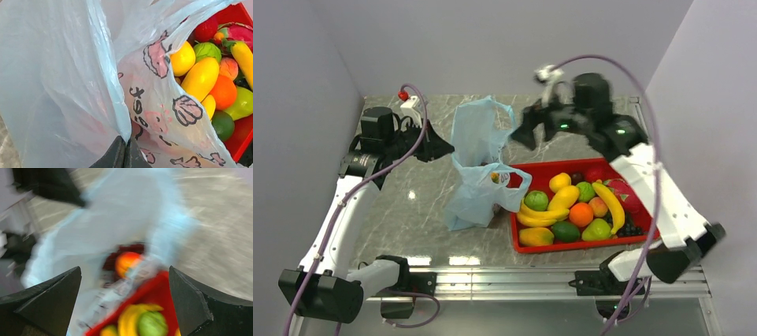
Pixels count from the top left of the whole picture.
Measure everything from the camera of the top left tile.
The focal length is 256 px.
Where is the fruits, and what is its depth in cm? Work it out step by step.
Location: (210, 79)
Opposite edges: (191, 68), (214, 85)
Apparent size = sqrt((214 - 191)^2 + (85 - 68)^2) = 29 px
Physical size: about 5.7 cm
Distance from the camera = focal length * physical size / apparent size = 256 * 5.7 / 29 = 50.3 cm
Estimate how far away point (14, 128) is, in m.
0.345
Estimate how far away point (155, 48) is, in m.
0.248
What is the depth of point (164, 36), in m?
0.240
